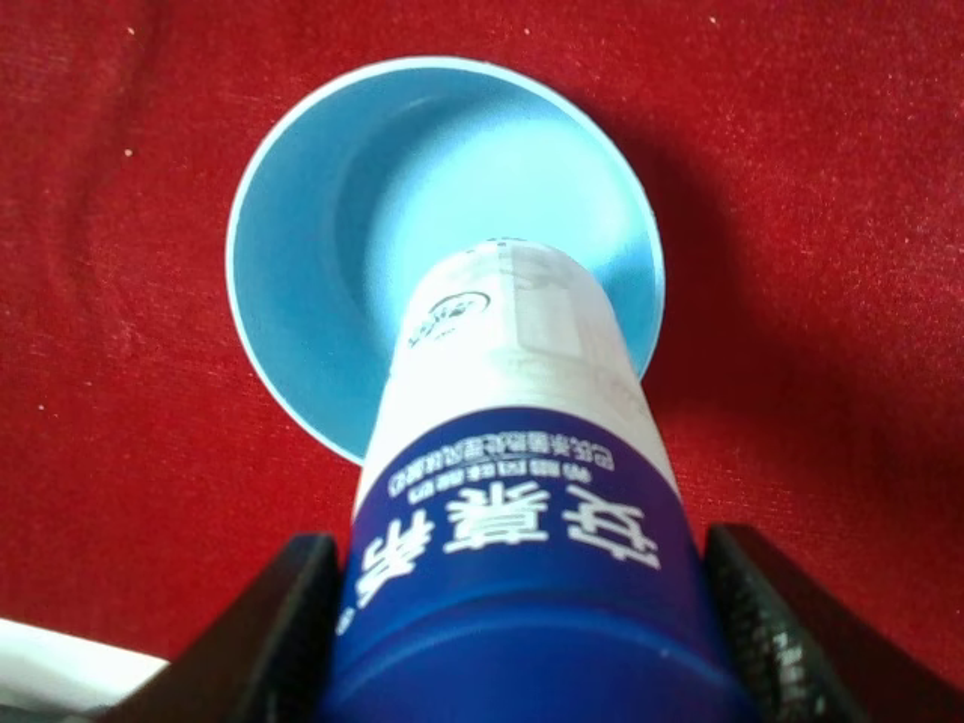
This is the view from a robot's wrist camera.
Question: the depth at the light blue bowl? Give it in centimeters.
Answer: 27.7

